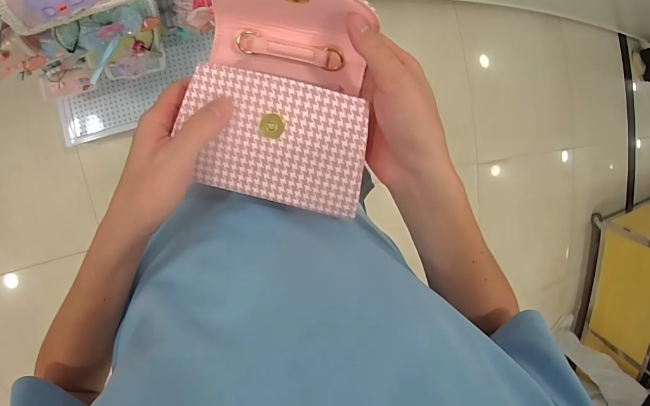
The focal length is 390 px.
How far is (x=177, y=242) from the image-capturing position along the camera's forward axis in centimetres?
30.5

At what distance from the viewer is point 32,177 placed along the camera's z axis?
1096 millimetres

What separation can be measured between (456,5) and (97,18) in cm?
159.9

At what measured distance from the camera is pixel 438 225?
303mm

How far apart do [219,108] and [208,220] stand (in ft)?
0.347

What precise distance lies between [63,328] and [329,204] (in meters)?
0.258

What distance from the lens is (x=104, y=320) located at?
28.7cm

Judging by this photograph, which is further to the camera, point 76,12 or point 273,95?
point 76,12

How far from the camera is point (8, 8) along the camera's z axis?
25.9 centimetres

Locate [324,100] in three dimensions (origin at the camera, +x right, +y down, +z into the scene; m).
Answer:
(0.001, -0.072, 0.269)

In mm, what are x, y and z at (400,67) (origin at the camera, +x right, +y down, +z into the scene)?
(53, -91, 249)

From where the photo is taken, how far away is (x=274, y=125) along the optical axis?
0.273 metres

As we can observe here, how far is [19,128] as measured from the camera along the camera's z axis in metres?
1.053

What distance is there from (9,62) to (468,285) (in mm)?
668

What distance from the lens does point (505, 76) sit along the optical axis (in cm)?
168.4

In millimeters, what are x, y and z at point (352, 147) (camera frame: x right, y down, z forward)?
(21, -40, 279)

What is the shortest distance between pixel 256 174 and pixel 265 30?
115 millimetres

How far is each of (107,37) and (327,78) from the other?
1.258 ft

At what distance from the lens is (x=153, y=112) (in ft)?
0.887
